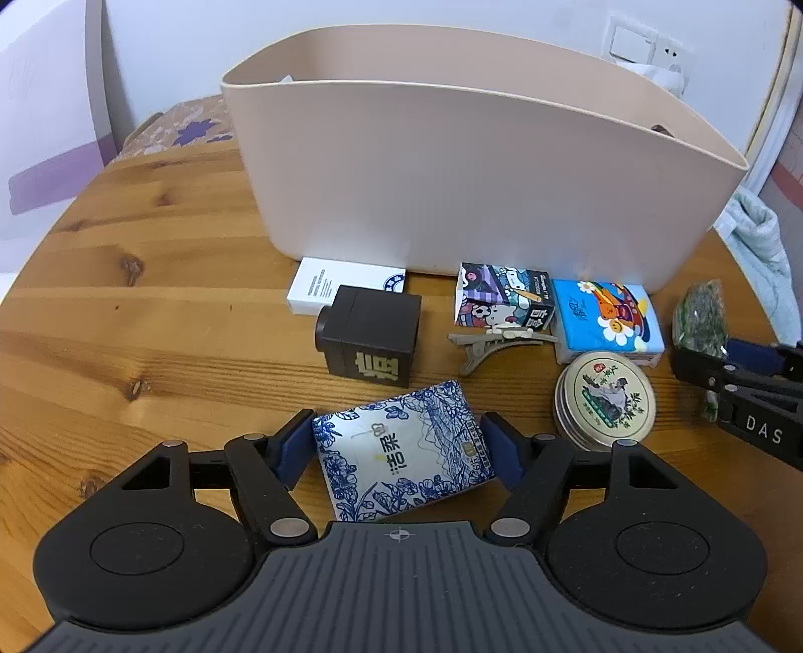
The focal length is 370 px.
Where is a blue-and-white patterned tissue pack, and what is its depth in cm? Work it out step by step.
Location: (402, 447)
Endpoints: (323, 475), (480, 430)
Size in pixels = sqrt((480 - 323)^2 + (475 - 430)^2) = 163 px
Actual size ≈ 6.0 cm
Distance from the camera = focal length * actual size / size in pixels = 370 * 6.0 / 163 = 13.6 cm
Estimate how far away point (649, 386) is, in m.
0.154
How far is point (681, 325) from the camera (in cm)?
17.9
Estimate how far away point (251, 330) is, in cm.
19.4
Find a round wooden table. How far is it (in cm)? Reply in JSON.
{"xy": [151, 282], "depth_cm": 21.5}
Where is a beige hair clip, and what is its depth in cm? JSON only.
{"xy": [492, 344], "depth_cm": 18.1}
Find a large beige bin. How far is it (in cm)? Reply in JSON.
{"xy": [477, 191], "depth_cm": 15.3}
